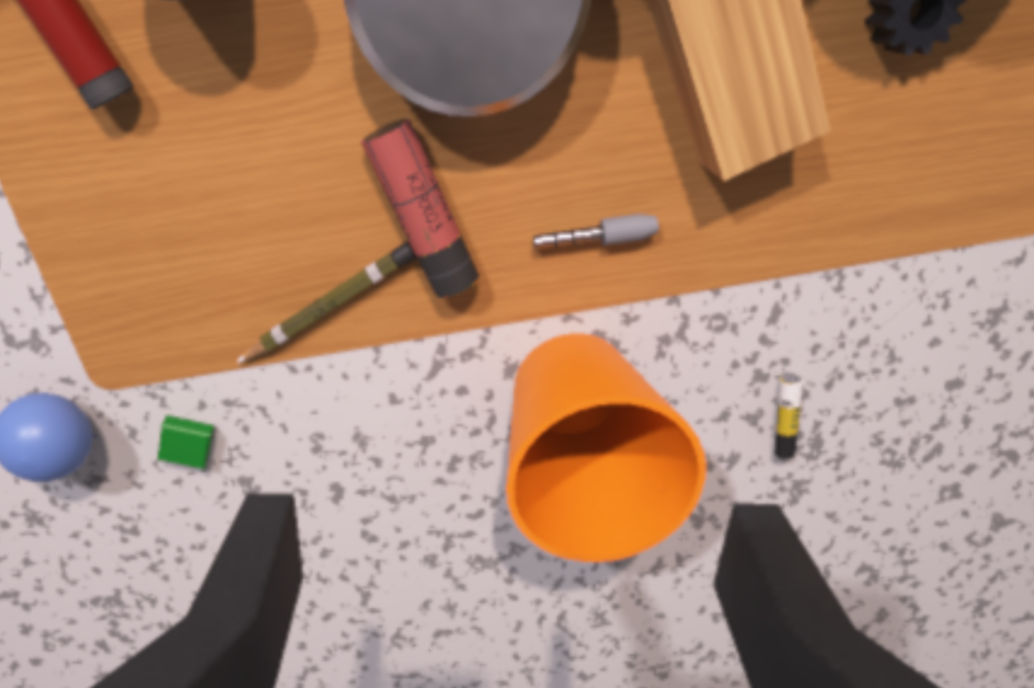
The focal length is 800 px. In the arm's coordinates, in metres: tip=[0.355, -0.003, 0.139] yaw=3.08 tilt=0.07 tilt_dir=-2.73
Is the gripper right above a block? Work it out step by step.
Block: at (739, 66)
Where the gripper would land: (456, 204)
Error right in the picture: about 0.099 m
Error up in the picture: about 0.060 m
Picture right, in the arm's axes = (cos(yaw), sin(yaw)) = (cos(3.08), sin(3.08)) = (-0.998, 0.062)
Picture up, in the arm's axes = (-sin(yaw), cos(yaw)) = (-0.062, -0.998)
Move = error right * picture right + error up * picture up = 0.099 * (-0.998, 0.062) + 0.060 * (-0.062, -0.998) = (-0.103, -0.054) m
Goal = tip + move = (0.355, -0.003) + (-0.103, -0.054) = (0.252, -0.057) m
Distance to move = sqrt((-0.103)^2 + (-0.054)^2) = 0.116 m
Lined up (within 0.02 m)? 0.116 >= 0.02, so no
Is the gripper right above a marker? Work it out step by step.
Marker: at (71, 37)
Where the gripper would land: (456, 204)
Error right in the picture: about -0.137 m
Error up in the picture: about 0.062 m
Picture right, in the arm's axes = (cos(yaw), sin(yaw)) = (cos(3.08), sin(3.08)) = (-0.998, 0.062)
Picture up, in the arm's axes = (-sin(yaw), cos(yaw)) = (-0.062, -0.998)
Move = error right * picture right + error up * picture up = -0.137 * (-0.998, 0.062) + 0.062 * (-0.062, -0.998) = (0.133, -0.070) m
Goal = tip + move = (0.355, -0.003) + (0.133, -0.070) = (0.488, -0.073) m
Distance to move = sqrt(0.133^2 + (-0.070)^2) = 0.150 m
Lined up (within 0.02 m)? 0.150 >= 0.02, so no
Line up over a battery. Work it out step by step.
Battery: at (420, 207)
Where the gripper would land: (456, 204)
Error right in the picture: about -0.015 m
Error up in the picture: about 0.005 m
Picture right, in the arm's axes = (cos(yaw), sin(yaw)) = (cos(3.08), sin(3.08)) = (-0.998, 0.062)
Picture up, in the arm's axes = (-sin(yaw), cos(yaw)) = (-0.062, -0.998)
Move = error right * picture right + error up * picture up = -0.015 * (-0.998, 0.062) + 0.005 * (-0.062, -0.998) = (0.015, -0.006) m
Goal = tip + move = (0.355, -0.003) + (0.015, -0.006) = (0.370, -0.009) m
Distance to move = sqrt(0.015^2 + (-0.006)^2) = 0.016 m
Already lined up (within 0.02 m)? 0.016 < 0.02, so yes
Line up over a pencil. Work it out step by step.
Pencil: at (332, 301)
Where the gripper would land: (456, 204)
Error right in the picture: about -0.054 m
Error up in the picture: about -0.040 m
Picture right, in the arm's axes = (cos(yaw), sin(yaw)) = (cos(3.08), sin(3.08)) = (-0.998, 0.062)
Picture up, in the arm's axes = (-sin(yaw), cos(yaw)) = (-0.062, -0.998)
Move = error right * picture right + error up * picture up = -0.054 * (-0.998, 0.062) + (-0.040) * (-0.062, -0.998) = (0.056, 0.037) m
Goal = tip + move = (0.355, -0.003) + (0.056, 0.037) = (0.411, 0.034) m
Distance to move = sqrt(0.056^2 + 0.037^2) = 0.067 m
Already lined up (within 0.02 m)? 0.067 >= 0.02, so no
